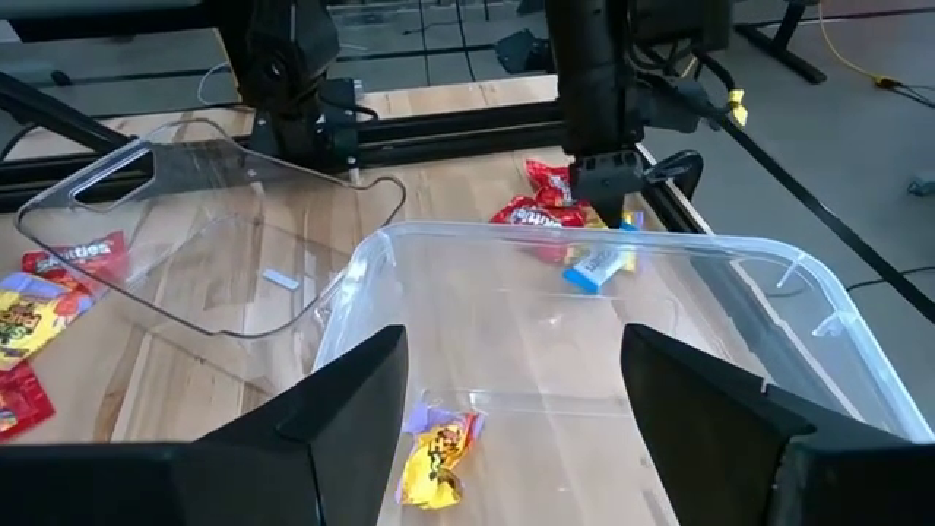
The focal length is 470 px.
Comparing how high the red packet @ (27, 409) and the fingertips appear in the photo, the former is lower.
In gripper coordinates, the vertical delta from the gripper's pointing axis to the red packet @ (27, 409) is 16.7 centimetres down.
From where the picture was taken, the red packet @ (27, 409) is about 34.6 centimetres away.
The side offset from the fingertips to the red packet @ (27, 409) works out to 34.3 centimetres to the left.
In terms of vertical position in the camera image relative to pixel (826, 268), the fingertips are further down.
